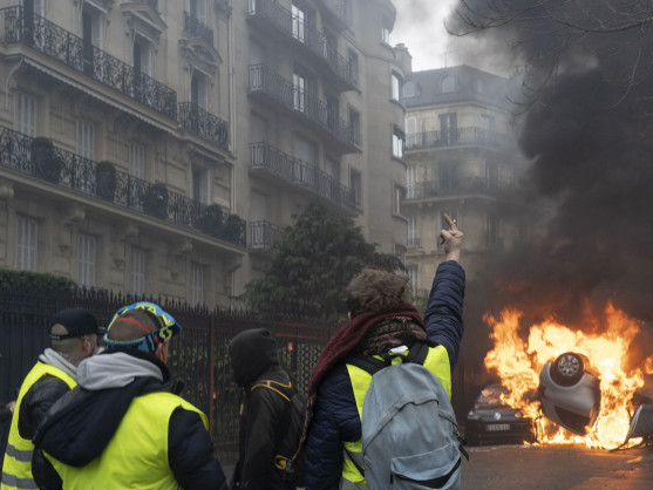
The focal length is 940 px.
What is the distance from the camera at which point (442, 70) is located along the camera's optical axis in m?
61.2

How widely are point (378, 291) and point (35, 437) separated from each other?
128cm

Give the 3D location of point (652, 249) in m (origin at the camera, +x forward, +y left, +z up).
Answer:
(23.81, -8.30, -0.10)

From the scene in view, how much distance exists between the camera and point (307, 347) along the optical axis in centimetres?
1696

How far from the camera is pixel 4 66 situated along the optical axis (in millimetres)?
20324

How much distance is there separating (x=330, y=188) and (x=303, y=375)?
62.6 feet

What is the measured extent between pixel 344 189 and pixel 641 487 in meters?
24.9

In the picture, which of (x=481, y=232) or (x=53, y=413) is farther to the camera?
(x=481, y=232)

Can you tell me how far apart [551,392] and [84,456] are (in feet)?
56.5

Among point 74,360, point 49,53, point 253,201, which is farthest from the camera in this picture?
point 253,201

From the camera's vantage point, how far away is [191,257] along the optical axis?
2696cm

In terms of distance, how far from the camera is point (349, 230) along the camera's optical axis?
84.8ft

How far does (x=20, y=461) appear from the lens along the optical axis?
4436mm

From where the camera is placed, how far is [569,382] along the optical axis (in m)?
19.2

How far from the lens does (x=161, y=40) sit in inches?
1018

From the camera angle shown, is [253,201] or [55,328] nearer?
[55,328]

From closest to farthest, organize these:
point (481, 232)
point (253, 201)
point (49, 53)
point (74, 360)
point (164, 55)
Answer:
point (74, 360) → point (49, 53) → point (164, 55) → point (253, 201) → point (481, 232)

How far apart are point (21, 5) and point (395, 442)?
1964 cm

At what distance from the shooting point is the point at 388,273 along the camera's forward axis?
3.54 m

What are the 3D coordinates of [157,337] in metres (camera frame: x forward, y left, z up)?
(3.30, 0.59, -0.32)

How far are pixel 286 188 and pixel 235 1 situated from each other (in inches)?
249

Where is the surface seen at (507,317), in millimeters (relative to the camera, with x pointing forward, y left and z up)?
(23998, -4614, -1843)
